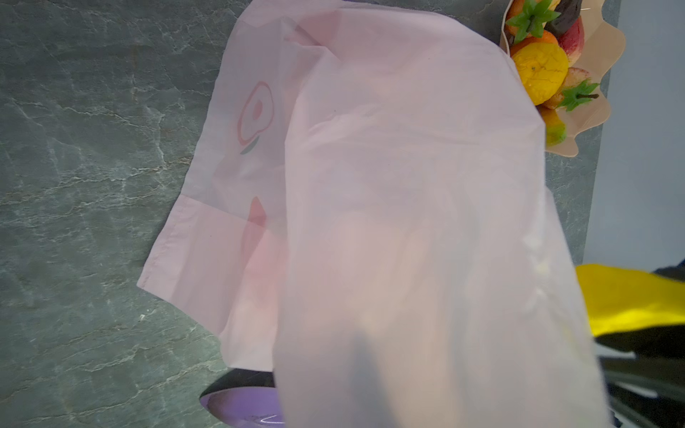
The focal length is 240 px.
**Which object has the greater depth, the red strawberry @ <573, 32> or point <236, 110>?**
red strawberry @ <573, 32>

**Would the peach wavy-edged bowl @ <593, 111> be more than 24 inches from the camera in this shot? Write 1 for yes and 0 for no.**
0

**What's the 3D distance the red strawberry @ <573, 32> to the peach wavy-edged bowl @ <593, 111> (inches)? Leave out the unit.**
5

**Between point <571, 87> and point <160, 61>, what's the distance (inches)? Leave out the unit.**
18

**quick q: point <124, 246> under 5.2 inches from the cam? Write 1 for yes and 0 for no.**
0

